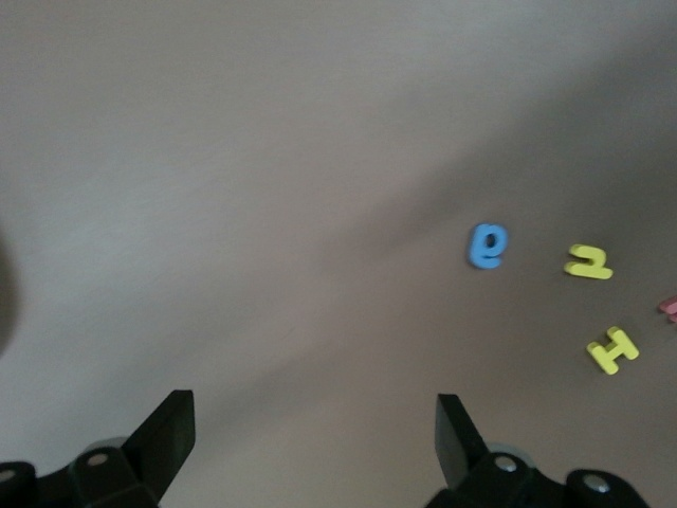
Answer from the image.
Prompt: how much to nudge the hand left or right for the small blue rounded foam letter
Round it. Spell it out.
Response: right by twelve centimetres

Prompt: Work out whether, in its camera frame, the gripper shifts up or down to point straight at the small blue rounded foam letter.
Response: up

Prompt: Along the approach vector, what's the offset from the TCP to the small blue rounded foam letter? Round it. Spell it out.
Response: fifteen centimetres

